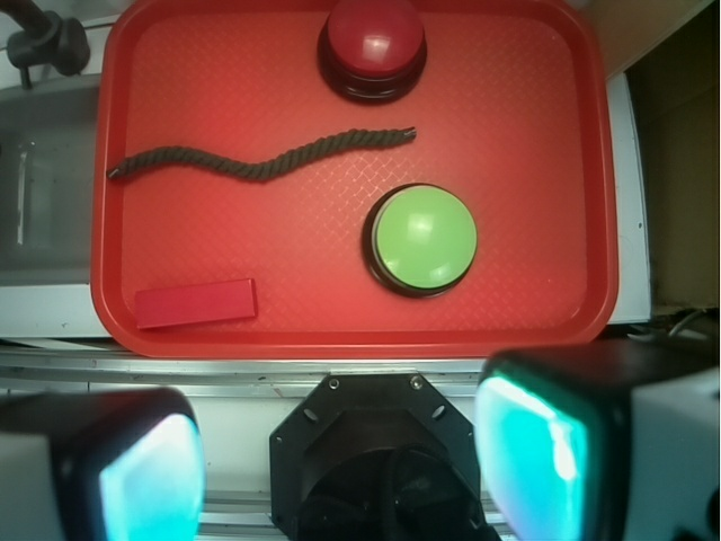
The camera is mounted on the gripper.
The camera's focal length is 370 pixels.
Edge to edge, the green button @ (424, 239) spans 3 inches.
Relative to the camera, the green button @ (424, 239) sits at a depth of 10 inches.
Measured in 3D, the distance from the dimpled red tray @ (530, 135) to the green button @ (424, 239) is 5 inches.
